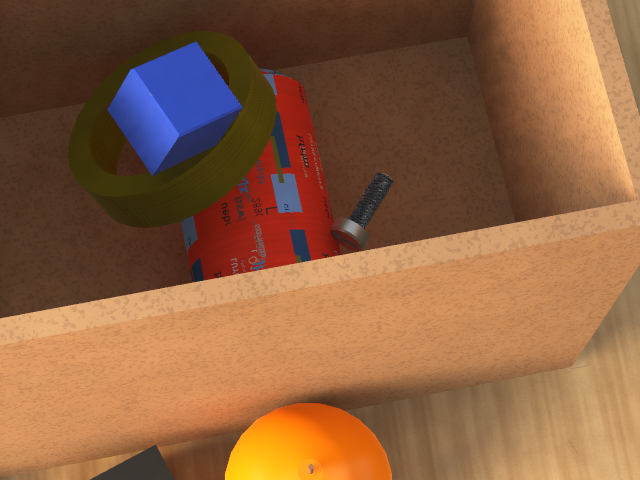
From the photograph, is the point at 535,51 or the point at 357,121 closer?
the point at 535,51

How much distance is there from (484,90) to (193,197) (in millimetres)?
207

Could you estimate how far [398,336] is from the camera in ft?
2.388

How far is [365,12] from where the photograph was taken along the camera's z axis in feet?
2.813

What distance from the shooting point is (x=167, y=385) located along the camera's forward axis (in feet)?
2.381

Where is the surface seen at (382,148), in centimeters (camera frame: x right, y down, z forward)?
(3.3, -4.8, 88.7)

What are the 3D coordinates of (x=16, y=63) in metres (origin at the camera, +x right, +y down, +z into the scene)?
(-0.150, -0.087, 0.831)

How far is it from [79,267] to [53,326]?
0.237 meters

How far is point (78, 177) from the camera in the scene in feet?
2.559

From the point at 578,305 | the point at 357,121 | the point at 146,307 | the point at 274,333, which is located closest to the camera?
the point at 146,307

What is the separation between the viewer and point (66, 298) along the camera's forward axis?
33.66 inches

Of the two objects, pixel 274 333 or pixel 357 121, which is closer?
pixel 274 333

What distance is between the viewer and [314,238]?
0.799 m

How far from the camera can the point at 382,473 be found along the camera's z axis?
776mm

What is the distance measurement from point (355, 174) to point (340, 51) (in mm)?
68

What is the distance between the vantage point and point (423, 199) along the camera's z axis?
0.879m

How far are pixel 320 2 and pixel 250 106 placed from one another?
0.335 feet
